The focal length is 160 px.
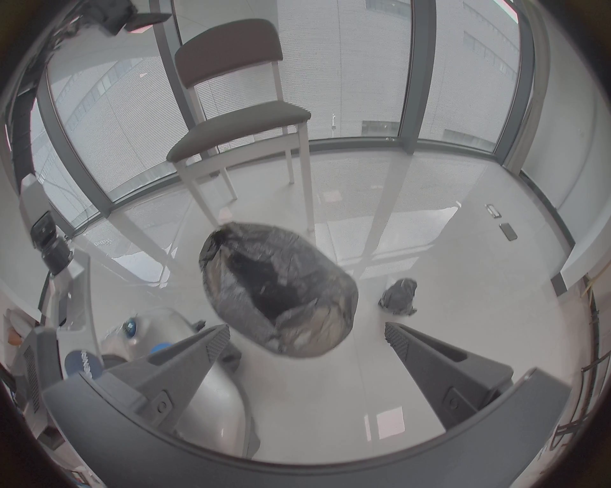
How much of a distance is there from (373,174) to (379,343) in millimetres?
872

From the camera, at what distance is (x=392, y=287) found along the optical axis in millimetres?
402

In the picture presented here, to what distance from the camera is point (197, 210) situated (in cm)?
85.9

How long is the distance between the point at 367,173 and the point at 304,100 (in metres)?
0.641

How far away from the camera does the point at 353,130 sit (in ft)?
3.449

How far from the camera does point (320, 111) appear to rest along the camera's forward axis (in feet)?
3.055

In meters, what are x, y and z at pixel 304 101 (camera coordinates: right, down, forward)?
(-0.003, -0.934, 0.868)

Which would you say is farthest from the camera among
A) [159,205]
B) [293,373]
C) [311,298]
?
[159,205]

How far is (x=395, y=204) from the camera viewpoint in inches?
29.09

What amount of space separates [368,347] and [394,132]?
1450mm

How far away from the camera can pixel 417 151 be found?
107.4cm

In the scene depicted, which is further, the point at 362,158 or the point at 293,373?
the point at 362,158

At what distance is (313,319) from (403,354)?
18.3cm

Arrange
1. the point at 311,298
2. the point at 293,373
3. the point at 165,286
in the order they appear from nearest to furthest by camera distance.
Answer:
the point at 311,298 < the point at 293,373 < the point at 165,286

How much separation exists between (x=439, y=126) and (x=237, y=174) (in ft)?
5.523

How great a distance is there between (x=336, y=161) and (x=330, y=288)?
3.252 feet

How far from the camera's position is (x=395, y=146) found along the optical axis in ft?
3.545

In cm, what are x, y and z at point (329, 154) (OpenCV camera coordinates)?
(17.4, -62.8, 106.3)

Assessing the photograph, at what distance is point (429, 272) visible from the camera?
525 millimetres

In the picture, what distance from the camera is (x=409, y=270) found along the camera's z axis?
0.541m

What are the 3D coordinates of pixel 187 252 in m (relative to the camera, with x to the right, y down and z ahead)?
(-0.561, 0.037, 0.684)

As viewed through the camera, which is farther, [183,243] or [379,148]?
[379,148]

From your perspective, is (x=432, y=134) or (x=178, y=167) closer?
(x=178, y=167)
